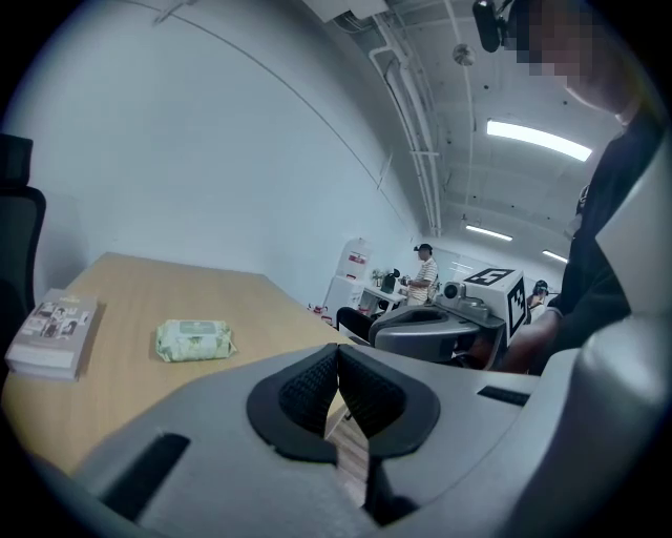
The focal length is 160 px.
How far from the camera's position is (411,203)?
3208mm

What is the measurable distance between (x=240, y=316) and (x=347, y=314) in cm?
70.5

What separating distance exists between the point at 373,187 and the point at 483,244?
177.64 inches

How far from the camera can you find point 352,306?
70.59 inches

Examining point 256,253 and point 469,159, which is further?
point 469,159

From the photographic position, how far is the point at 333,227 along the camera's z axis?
5.268ft

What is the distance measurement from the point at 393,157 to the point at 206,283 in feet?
9.195

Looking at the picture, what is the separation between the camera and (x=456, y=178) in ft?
10.048

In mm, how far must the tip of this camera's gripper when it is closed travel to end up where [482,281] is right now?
190

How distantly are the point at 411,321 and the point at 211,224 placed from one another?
3.523 ft

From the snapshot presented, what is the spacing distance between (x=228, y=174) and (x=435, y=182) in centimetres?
285.0

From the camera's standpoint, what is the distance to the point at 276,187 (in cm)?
103.3

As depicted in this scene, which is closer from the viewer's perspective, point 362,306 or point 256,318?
point 256,318

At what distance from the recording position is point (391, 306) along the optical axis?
84.14 inches

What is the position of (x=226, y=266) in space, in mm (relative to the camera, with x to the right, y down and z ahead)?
(-717, -1, 913)

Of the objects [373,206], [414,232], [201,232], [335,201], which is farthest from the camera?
[414,232]

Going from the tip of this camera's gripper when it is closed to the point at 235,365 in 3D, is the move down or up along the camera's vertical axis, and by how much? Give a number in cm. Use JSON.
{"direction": "down", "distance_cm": 18.8}

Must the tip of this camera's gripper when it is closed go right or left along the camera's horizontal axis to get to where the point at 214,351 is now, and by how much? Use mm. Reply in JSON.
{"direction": "left", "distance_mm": 291}

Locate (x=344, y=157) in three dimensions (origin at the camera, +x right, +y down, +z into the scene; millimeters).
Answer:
(86, -1119, 1429)

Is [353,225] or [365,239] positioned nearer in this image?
[353,225]

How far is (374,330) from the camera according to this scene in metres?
0.143

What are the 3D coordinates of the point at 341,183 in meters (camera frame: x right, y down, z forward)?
(0.054, -0.851, 1.509)

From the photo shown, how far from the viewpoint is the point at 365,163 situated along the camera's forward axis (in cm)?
170.3

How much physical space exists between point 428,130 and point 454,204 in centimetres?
331.2

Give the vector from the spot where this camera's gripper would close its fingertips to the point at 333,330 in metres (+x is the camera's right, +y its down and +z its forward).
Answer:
(-0.022, 0.233, 0.569)

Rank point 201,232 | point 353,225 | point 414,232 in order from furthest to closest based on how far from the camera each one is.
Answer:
point 414,232 > point 353,225 > point 201,232

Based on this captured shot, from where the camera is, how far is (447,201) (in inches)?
147.85
